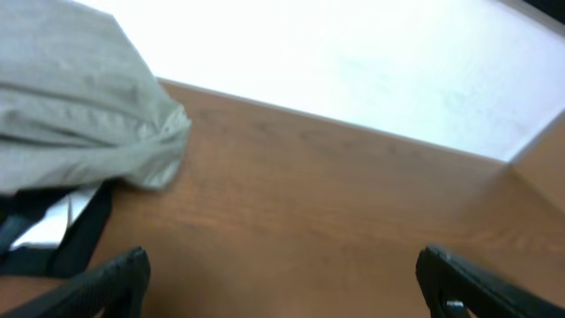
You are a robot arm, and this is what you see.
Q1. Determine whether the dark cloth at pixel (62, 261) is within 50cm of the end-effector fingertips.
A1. yep

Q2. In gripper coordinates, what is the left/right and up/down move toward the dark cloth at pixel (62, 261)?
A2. left: 18.5cm and down: 10.8cm

